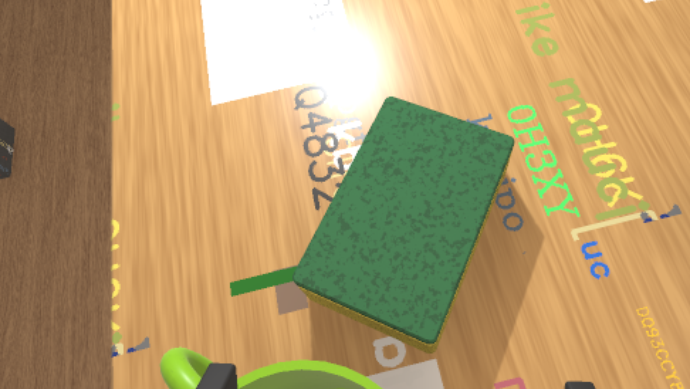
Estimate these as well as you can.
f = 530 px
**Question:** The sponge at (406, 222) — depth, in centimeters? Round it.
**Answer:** Roughly 25 cm from the viewpoint.

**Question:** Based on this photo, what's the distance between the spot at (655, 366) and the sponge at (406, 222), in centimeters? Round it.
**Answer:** The distance is about 13 cm.

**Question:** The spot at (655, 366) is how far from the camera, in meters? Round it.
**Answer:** Close to 0.24 m.

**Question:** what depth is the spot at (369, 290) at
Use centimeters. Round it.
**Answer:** It's 24 cm away.

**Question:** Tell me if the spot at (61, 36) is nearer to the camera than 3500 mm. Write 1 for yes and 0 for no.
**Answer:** 1

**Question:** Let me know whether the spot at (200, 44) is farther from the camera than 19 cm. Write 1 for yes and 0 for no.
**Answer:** 1

